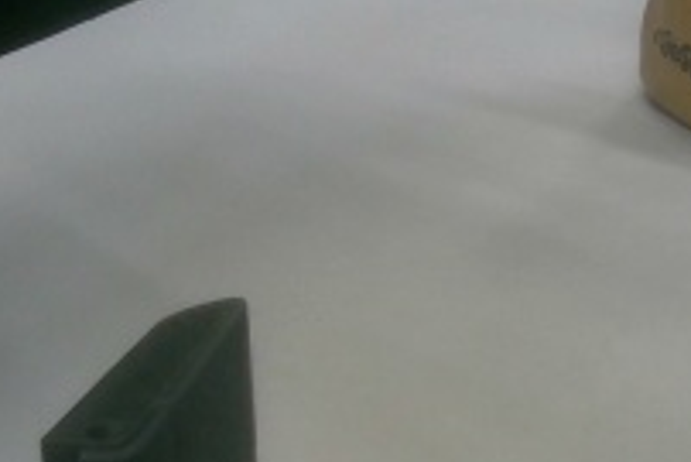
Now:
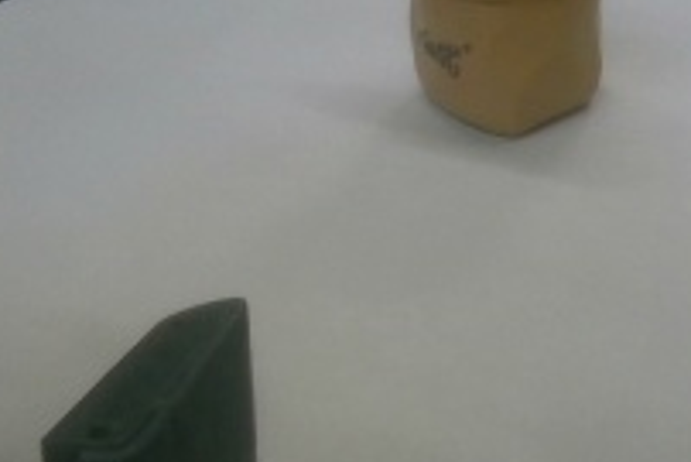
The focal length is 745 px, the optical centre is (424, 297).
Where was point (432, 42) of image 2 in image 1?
[674, 43]
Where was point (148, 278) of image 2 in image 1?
[370, 274]
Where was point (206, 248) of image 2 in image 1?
[428, 246]
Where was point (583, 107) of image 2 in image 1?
out of view
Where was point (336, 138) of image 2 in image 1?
[553, 139]
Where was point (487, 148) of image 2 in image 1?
out of view
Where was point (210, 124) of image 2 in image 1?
[414, 115]
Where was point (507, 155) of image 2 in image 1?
out of view
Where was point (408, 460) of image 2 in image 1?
out of view
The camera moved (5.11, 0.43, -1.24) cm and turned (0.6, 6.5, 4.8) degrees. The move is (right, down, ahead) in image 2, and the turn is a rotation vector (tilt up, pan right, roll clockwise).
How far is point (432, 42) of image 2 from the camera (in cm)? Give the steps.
Same point in image 1: (674, 43)
Lens distortion: small
Without the rotation = (674, 43) rotated by (-0.6, -6.5, -4.8) degrees = (562, 43)
Parallax in x = 562 - 432 = 130 px
Pixels from centre = 562 - 424 = 138 px
Depth = (focal length * move right - pixels from centre * move ahead) / parallax = (745 * 5.11 - 138 * (-1.24)) / 130 = (3806.95 - (-171.12)) / 130 = 3978.07 / 130 = 30.6 cm
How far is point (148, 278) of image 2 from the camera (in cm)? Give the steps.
Same point in image 1: (370, 274)
Lens distortion: small
Without the rotation = (370, 274) rotated by (-0.6, -6.5, -4.8) degrees = (283, 290)
Parallax in x = 283 - 148 = 135 px
Pixels from centre = 283 - 424 = -141 px
Depth = (focal length * move right - pixels from centre * move ahead) / parallax = (745 * 5.11 - (-141) * (-1.24)) / 135 = (3806.95 - 174.84) / 135 = 3632.11 / 135 = 26.9 cm
